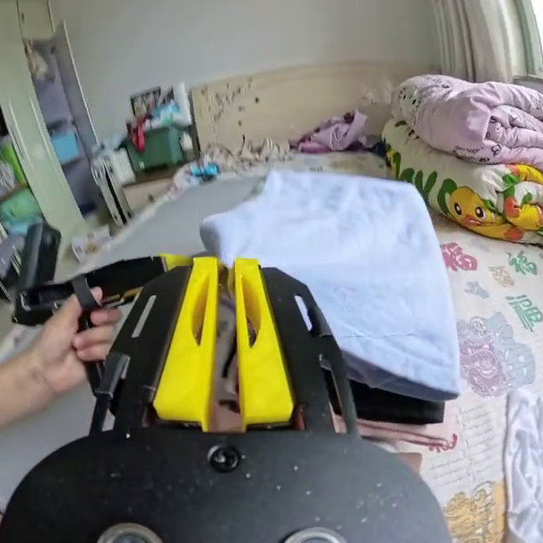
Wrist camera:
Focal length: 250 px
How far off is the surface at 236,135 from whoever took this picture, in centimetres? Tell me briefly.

From where the picture was taken, the surface at 236,135 is about 191.2 cm away.

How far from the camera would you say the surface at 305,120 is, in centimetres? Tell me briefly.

In camera coordinates, the surface at 305,120 has a depth of 179.2 cm.

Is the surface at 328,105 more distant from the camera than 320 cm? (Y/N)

N

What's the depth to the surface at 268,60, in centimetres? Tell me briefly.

The surface at 268,60 has a depth from the camera of 160.3 cm.

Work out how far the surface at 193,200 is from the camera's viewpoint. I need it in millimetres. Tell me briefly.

The surface at 193,200 is at a depth of 1226 mm.

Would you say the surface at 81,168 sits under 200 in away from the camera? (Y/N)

Y

